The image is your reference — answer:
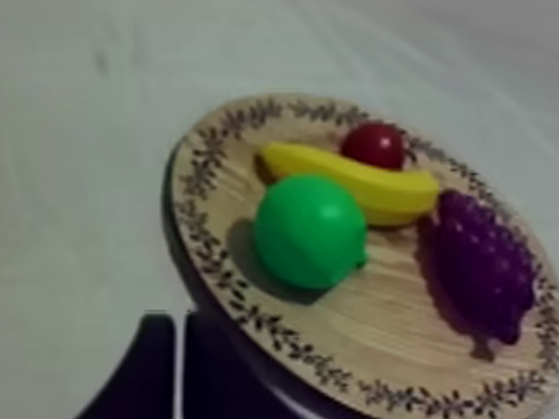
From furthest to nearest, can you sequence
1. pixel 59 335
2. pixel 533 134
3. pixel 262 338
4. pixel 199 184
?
1. pixel 533 134
2. pixel 199 184
3. pixel 262 338
4. pixel 59 335

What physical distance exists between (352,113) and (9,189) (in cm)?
31.8

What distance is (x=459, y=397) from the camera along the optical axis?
385 millimetres

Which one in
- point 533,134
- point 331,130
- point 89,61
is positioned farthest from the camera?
point 533,134

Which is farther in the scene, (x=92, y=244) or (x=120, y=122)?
(x=120, y=122)

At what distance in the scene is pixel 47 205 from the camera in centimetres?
37.9

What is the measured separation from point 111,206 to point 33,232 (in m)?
0.056

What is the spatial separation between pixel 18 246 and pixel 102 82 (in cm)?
19.0

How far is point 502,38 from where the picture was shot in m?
0.998

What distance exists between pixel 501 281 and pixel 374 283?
0.086m

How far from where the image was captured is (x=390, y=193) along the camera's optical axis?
0.472 m

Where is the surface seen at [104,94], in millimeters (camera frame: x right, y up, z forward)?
(-130, 87, 485)

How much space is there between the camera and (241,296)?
14.81 inches

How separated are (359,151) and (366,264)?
9.1 cm

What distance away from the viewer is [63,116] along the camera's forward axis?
0.447m

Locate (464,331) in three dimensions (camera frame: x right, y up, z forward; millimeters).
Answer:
(129, -83, 445)

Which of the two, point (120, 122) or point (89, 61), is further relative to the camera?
point (89, 61)

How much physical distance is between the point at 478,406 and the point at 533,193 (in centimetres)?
32.3

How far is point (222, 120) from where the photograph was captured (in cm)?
50.0

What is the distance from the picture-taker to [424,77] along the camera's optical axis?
74.2 centimetres

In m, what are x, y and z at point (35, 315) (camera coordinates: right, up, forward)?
(-0.122, -0.055, 0.321)

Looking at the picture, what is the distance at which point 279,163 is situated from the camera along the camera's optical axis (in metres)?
0.470
